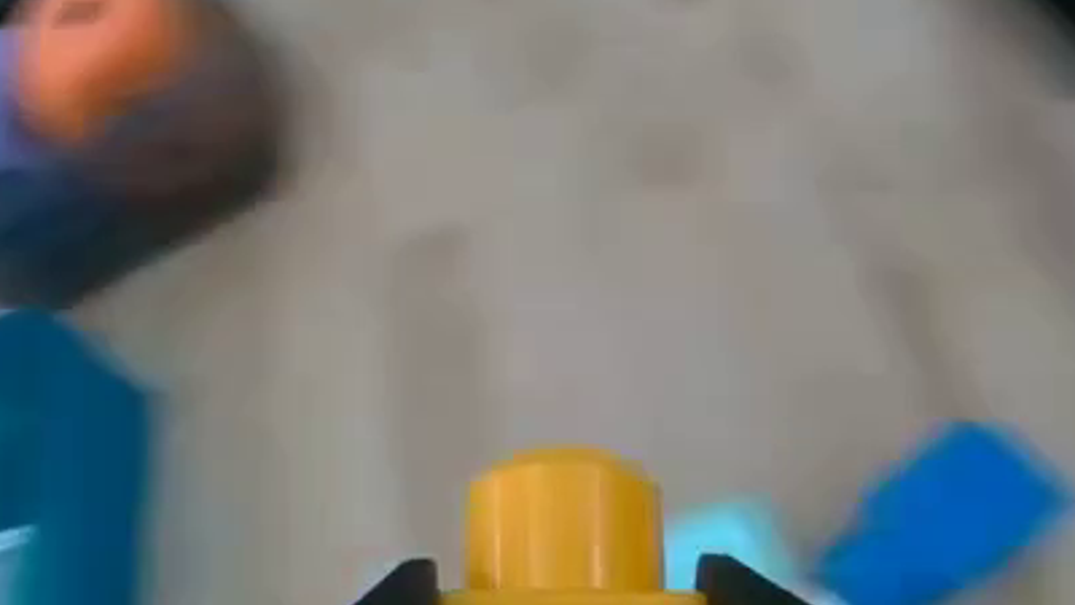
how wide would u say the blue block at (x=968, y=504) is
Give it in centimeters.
3
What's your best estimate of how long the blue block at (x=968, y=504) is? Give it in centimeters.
6
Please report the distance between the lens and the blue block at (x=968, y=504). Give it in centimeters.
22
